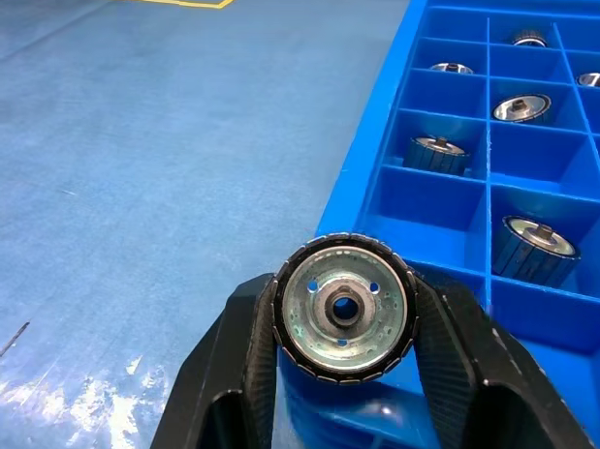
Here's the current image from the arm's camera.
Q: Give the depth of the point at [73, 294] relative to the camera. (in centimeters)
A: 18.6 centimetres
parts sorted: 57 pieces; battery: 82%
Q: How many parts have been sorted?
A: 57 pieces
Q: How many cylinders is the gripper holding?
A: The gripper is holding one cylinder.
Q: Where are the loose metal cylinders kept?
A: They are in the compartments of the blue tray.
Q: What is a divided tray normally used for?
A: It is normally used for storing and sorting small parts separately.
